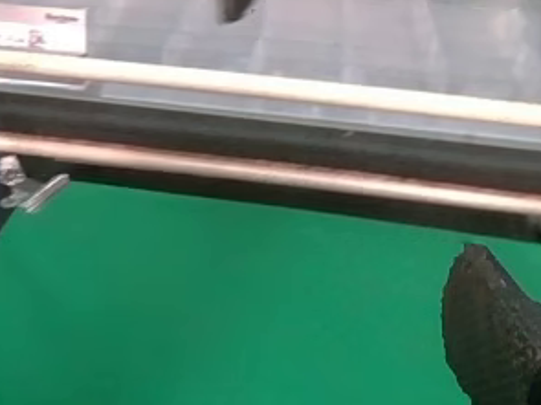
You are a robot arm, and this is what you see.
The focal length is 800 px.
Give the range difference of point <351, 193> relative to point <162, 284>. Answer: 16.2 in farther.
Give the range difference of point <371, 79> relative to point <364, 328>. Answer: 23.2 in farther.
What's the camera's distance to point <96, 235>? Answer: Somewhere near 31.5 in.
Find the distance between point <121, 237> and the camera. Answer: It's about 31.8 in away.
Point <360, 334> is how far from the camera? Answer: The camera is 28.7 in from point <360, 334>.
